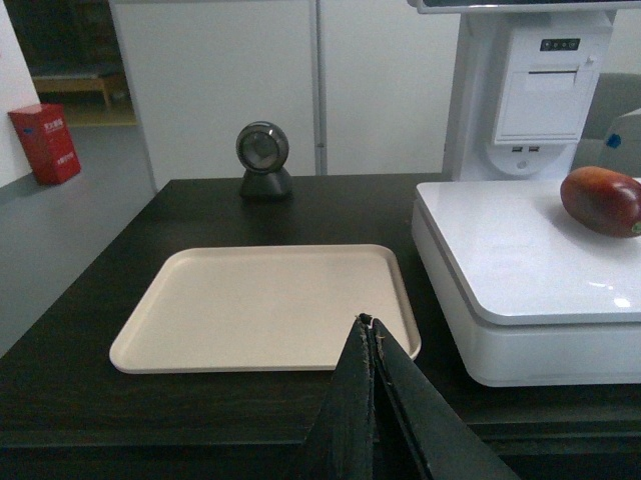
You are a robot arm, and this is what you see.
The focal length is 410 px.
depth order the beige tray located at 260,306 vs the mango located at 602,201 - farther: the beige tray
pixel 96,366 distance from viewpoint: 395 mm
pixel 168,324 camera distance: 442 mm
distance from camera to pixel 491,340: 320 mm
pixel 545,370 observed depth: 329 mm
